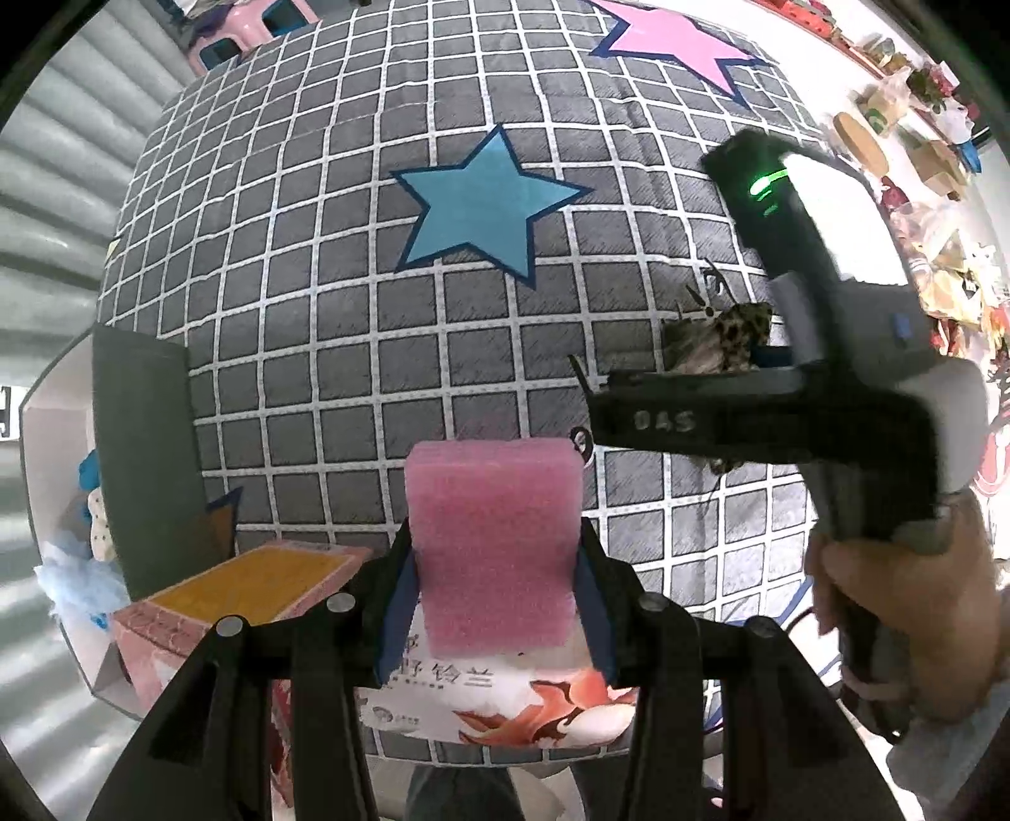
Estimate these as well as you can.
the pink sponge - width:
0.043 meters.
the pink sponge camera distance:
0.096 meters.
